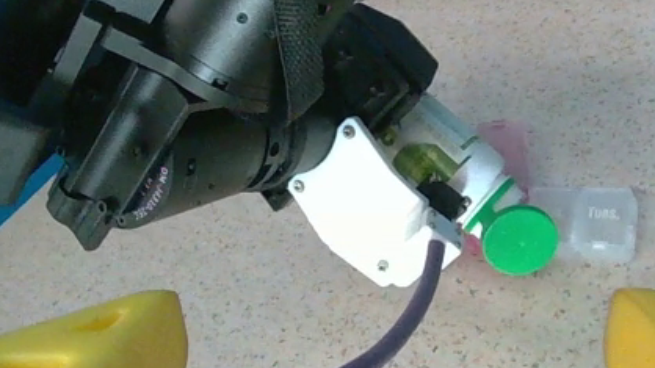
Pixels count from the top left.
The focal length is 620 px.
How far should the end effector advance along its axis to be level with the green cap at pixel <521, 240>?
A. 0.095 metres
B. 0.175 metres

B

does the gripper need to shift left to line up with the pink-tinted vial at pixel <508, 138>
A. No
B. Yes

A

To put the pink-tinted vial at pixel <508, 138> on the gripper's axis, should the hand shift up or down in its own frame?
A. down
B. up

A

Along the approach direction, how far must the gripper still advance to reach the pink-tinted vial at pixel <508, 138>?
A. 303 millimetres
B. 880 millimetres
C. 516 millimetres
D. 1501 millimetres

A

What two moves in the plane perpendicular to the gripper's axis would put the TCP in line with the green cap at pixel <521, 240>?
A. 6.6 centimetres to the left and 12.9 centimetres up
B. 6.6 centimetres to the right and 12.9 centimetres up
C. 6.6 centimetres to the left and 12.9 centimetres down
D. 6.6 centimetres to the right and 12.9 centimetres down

D

